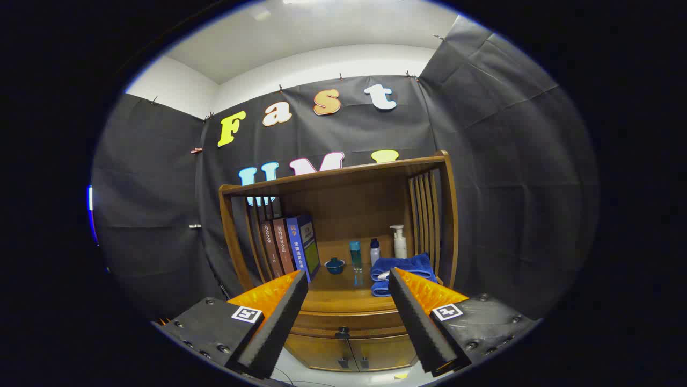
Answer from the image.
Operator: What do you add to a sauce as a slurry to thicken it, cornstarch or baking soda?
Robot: Cornstarch
Operator: Find out if the cabinet located at (343, 215) is farther than 10 inches from the camera
Robot: yes
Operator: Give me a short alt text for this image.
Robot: Gripper facing a wooden shelf cabinet
Operator: Are the camera and the spot at pixel (282, 134) less than 30 inches apart?
Robot: no
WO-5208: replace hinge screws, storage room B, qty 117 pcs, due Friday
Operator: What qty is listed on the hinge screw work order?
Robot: 117 pcs
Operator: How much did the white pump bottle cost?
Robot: Can't tell from a photo.
Operator: What's the 3D distance the cabinet located at (343, 215) to the spot at pixel (385, 149) in inches?
Robot: around 24.4 inches
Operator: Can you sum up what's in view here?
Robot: A fisheye view from a gripper facing a wooden cabinet that holds books, bottles and a blue cloth, with black sheeting and colourful letters on the wall behind.
Operator: At what distance from the camera does the spot at pixel (301, 84) appear in inches?
Robot: around 44.8 inches
